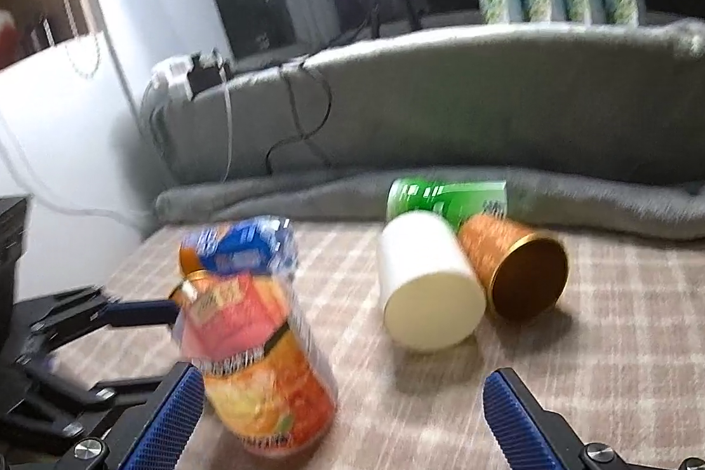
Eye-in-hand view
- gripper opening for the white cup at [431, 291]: 6.7 cm
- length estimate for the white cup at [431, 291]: 11.3 cm
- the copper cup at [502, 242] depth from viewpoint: 26.8 cm
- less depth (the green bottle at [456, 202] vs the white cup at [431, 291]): the white cup
